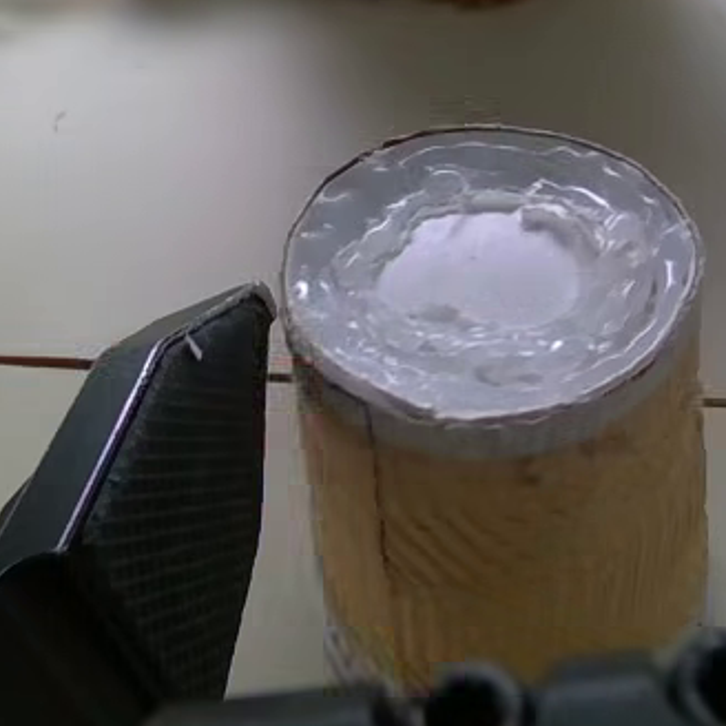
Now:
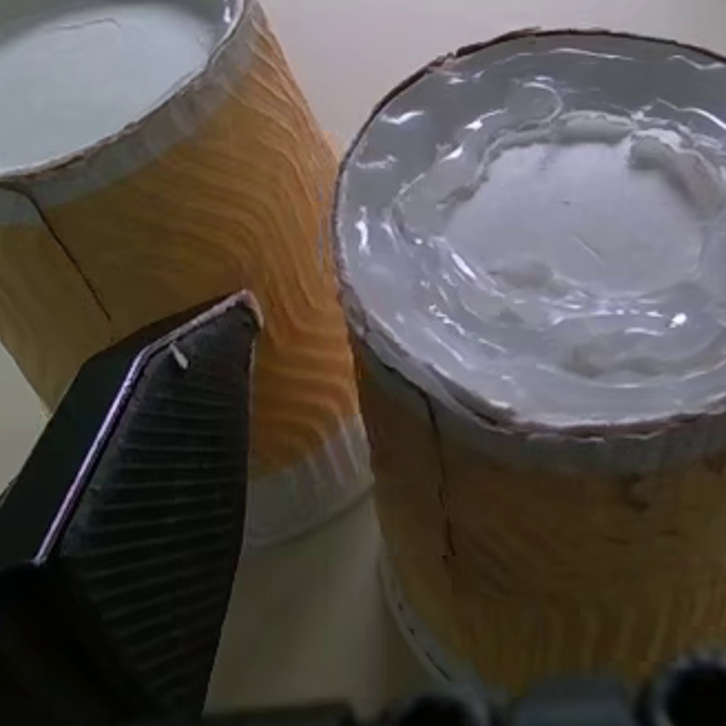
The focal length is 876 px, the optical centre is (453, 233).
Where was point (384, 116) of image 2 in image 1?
moved
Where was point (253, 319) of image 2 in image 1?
on the gripper
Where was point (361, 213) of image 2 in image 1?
moved
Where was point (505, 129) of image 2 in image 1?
moved
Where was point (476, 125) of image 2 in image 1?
moved
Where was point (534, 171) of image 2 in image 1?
moved
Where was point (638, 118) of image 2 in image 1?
moved
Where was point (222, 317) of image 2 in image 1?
on the gripper
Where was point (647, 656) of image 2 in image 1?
on the gripper
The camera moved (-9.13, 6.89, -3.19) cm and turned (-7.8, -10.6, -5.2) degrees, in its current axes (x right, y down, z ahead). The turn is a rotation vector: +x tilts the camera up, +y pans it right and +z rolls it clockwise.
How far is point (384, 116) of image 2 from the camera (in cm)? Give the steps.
In image 1: it moved, so can't triangulate
Depth: about 9.1 cm
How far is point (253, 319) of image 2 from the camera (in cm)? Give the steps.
In image 1: it moves with the camera, so can't triangulate
Depth: about 10.7 cm
